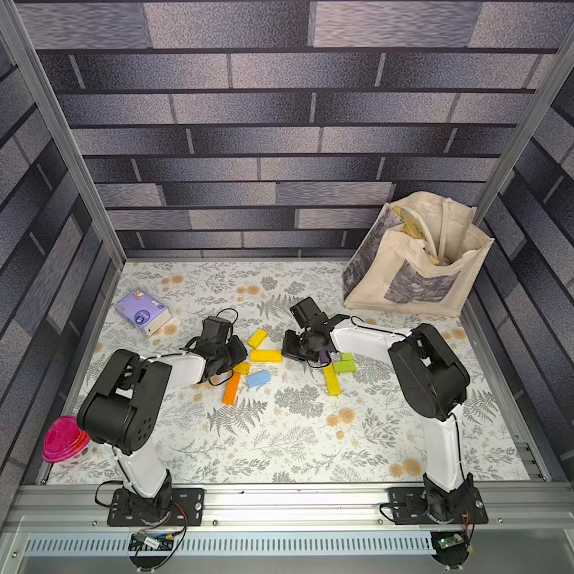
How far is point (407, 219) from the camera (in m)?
0.979
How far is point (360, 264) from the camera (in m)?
1.113
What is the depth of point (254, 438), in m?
0.852
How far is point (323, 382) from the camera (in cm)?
94.2
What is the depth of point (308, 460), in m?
0.819
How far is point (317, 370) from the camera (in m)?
0.966
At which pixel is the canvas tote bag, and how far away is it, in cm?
(415, 252), 88.9 cm
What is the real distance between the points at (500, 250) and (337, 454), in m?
0.747
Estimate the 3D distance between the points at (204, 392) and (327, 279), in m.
0.550
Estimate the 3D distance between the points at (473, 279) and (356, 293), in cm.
31.8
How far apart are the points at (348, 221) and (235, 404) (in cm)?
68.6
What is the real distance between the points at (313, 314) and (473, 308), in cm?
67.3
